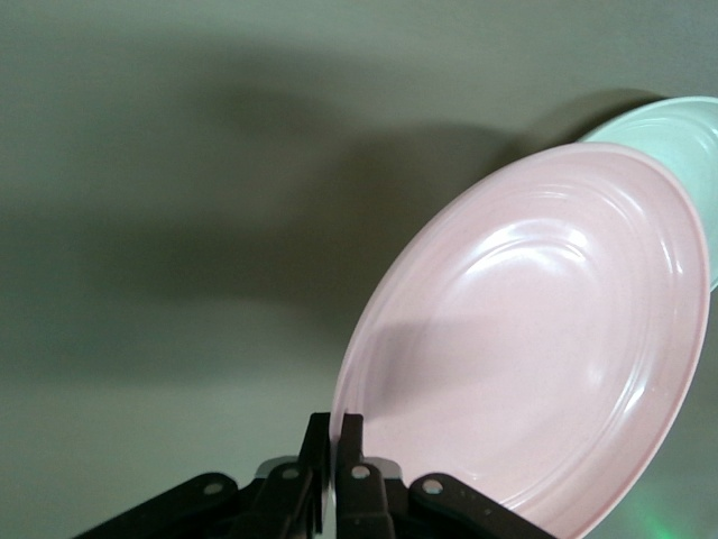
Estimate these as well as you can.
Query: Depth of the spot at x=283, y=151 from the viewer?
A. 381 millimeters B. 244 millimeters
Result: B. 244 millimeters
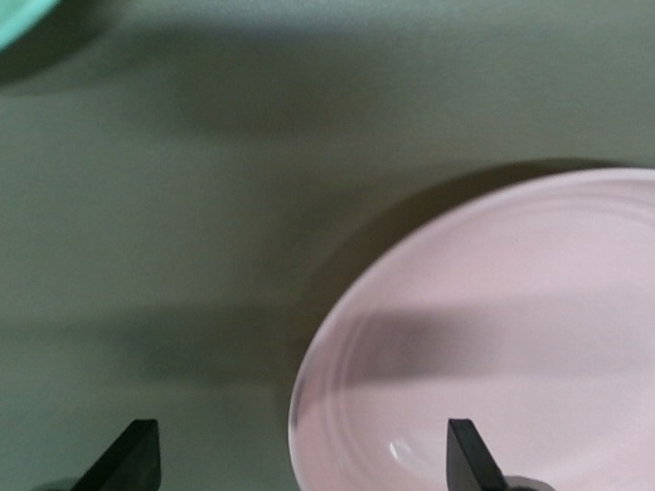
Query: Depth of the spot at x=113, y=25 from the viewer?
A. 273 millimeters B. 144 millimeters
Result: B. 144 millimeters
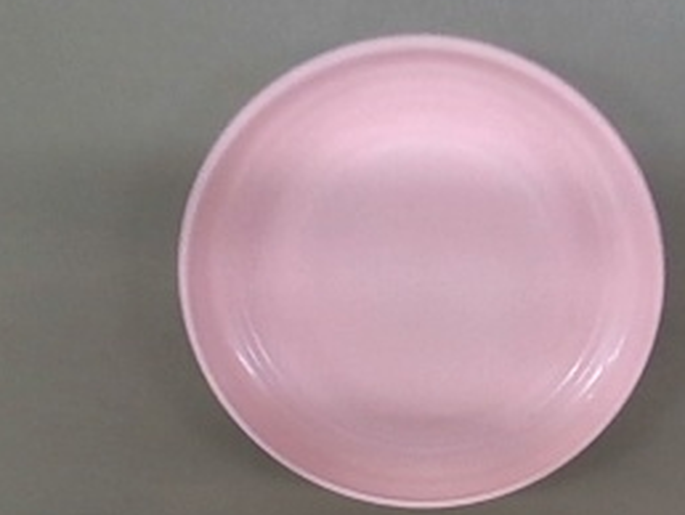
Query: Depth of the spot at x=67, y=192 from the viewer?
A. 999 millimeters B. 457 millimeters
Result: B. 457 millimeters
